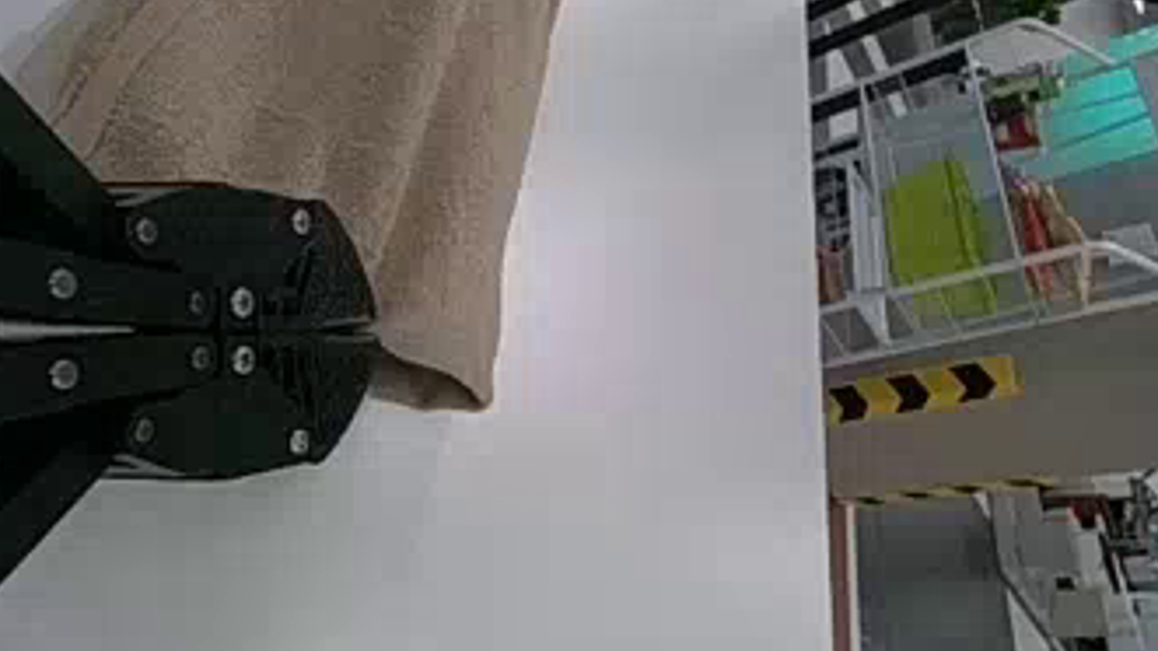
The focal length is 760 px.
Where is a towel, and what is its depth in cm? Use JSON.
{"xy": [292, 54], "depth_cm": 25.2}
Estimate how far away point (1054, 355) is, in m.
2.14
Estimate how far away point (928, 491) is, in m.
2.89
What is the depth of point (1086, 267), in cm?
157.6
